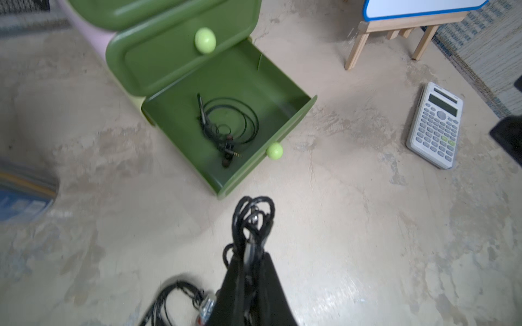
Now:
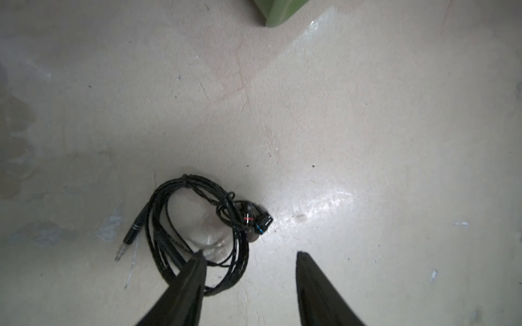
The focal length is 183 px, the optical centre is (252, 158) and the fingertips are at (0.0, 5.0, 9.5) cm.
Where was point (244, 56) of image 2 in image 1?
[210, 211]
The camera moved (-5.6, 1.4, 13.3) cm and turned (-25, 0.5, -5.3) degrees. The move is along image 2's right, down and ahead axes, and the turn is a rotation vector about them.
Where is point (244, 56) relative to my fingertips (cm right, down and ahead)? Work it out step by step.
Match in image 1: (210, 211)
Lens distortion: small, but non-square pixels can throw off triangulation
Depth by eye ≈ 12.2 cm
Right of the camera ≈ -0.6 cm
Down from the camera ≈ -6.3 cm
From the fingertips = (right, down, depth) − fingertips = (-0.6, -6.3, 12.2) − (0.0, 5.0, 9.5) = (-0.6, -11.3, 2.7) cm
Would the fingertips close on that exact spot? no
